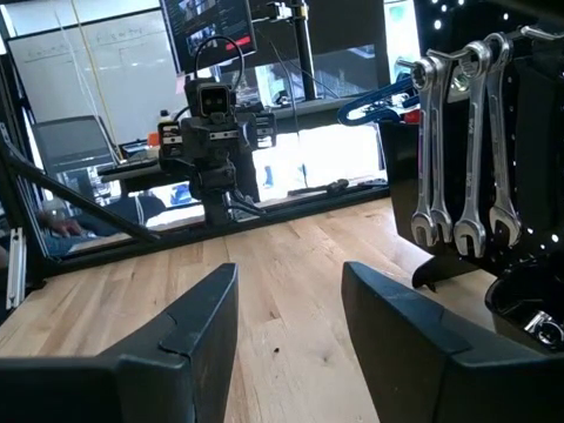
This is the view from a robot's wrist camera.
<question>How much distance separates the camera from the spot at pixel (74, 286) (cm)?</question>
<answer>64.6 cm</answer>
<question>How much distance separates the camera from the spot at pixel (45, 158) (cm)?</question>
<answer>262.6 cm</answer>
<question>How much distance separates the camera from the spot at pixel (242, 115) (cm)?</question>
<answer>58.9 cm</answer>
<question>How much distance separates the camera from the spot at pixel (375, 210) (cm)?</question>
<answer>75.4 cm</answer>
